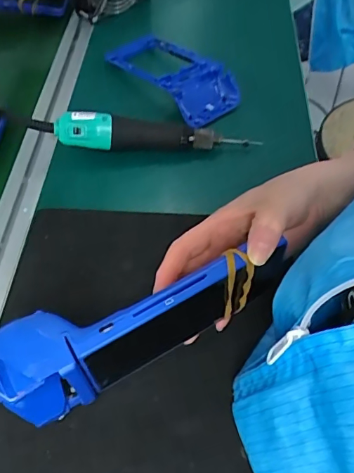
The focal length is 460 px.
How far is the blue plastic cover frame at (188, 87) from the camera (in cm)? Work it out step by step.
Opposite edges: (134, 40), (228, 112)
Physical span ~ 15.4 cm
Apparent span = sqrt((228 - 134)**2 + (112 - 40)**2) = 118 px
Depth = focal length * physical span / apparent span = 460 * 15.4 / 118 = 60.0 cm
